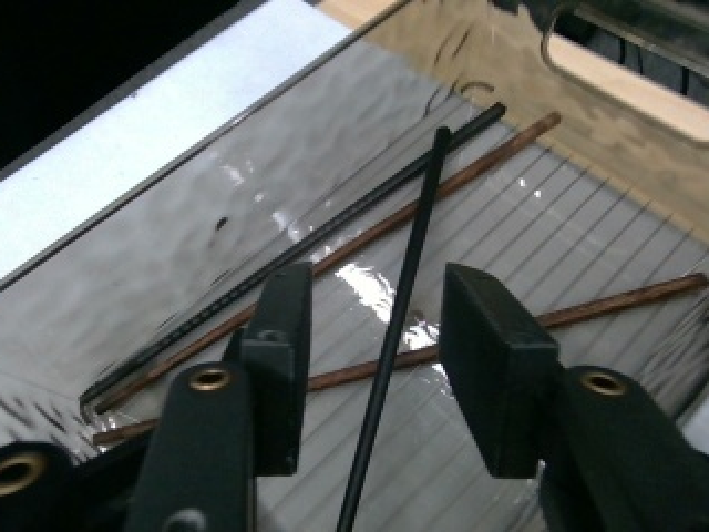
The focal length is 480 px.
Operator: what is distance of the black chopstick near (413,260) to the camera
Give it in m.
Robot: That's 0.199 metres.
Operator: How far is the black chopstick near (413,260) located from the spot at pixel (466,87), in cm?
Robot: Roughly 11.9 centimetres in a straight line.
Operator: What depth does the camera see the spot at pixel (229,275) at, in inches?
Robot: About 8.6 inches from the camera.
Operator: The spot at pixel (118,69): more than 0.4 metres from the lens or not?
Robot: nope
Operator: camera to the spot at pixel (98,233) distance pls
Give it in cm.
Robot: Estimated at 15.4 centimetres.
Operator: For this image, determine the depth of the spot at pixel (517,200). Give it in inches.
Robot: Around 9.0 inches.
